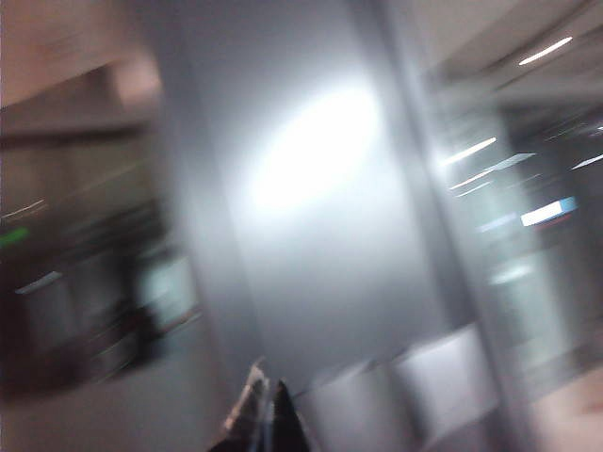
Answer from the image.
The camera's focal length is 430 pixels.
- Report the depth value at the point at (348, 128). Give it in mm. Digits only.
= 430
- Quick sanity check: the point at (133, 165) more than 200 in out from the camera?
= No.
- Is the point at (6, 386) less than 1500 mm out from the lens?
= No.
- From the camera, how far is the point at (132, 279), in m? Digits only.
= 2.638
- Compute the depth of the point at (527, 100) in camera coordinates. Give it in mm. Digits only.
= 2912
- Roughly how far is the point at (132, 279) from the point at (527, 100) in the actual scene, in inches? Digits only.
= 111.5
